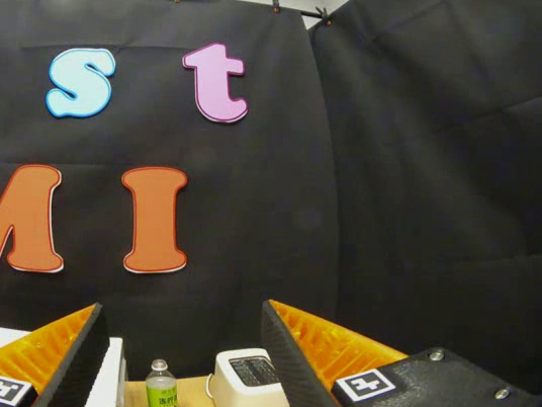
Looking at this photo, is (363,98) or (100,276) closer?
(100,276)

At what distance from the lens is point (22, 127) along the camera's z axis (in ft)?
1.94

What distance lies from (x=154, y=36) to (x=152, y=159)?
425 mm

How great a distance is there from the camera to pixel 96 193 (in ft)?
2.22

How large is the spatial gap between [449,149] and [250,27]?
749mm

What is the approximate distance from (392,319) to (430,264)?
0.665 ft

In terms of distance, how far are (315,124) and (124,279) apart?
2.444ft

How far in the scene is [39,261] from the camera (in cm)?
60.4

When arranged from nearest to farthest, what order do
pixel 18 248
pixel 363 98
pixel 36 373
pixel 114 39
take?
pixel 36 373
pixel 18 248
pixel 114 39
pixel 363 98

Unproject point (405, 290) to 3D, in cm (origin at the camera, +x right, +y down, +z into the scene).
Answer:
(37.6, 26.6, 79.2)

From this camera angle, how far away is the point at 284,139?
0.92 metres

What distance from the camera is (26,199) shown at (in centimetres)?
59.4

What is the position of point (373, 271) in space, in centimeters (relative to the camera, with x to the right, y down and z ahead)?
(30.3, 22.3, 88.1)

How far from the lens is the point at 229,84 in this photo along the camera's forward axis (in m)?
0.85

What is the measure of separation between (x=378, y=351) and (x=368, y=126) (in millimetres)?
895

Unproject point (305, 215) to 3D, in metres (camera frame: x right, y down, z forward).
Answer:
(0.102, 0.039, 0.930)

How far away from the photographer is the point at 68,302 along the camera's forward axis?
0.63 metres

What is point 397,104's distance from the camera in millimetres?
827

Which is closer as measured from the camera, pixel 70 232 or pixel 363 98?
pixel 70 232

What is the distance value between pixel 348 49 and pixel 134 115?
747 mm

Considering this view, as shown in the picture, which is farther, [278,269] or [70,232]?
[278,269]

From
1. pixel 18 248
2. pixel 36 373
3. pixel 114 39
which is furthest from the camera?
pixel 114 39

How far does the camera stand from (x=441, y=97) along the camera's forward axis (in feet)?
2.33
